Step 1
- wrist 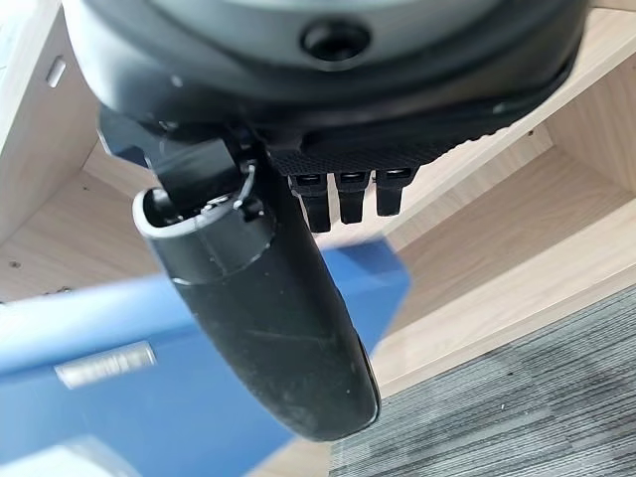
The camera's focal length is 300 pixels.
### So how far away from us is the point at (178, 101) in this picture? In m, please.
0.047m

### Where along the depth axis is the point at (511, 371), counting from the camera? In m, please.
0.550m

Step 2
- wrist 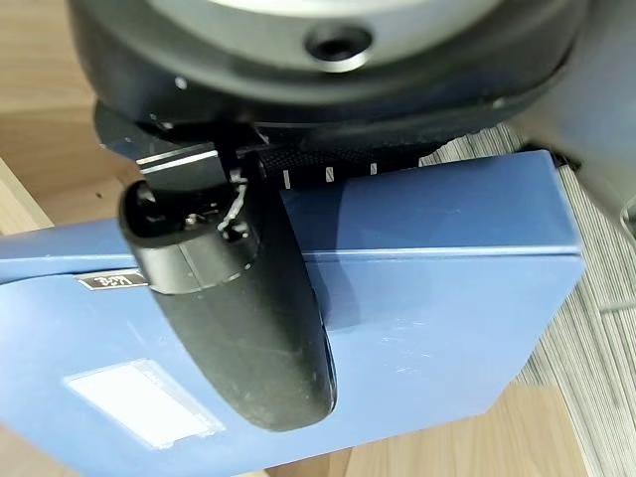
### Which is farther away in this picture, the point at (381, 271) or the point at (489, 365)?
the point at (489, 365)

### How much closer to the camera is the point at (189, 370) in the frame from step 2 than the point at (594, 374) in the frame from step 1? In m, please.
0.329m

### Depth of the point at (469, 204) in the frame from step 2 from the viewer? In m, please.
0.089m

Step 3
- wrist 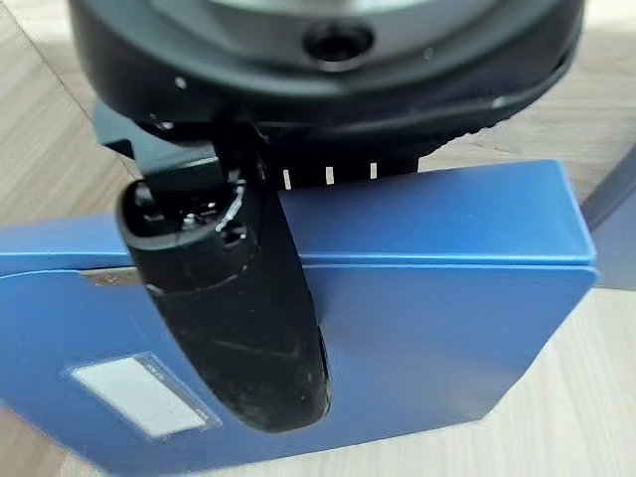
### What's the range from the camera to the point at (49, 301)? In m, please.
0.098m

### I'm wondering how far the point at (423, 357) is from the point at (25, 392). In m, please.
0.180m

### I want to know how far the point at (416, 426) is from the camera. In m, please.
0.186m

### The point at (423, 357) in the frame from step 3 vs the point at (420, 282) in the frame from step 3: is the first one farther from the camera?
yes

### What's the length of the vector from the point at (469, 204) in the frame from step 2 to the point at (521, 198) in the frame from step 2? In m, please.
0.014m

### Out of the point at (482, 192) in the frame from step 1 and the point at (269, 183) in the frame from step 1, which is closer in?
the point at (269, 183) in the frame from step 1

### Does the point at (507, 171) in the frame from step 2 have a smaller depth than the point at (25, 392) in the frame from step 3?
yes

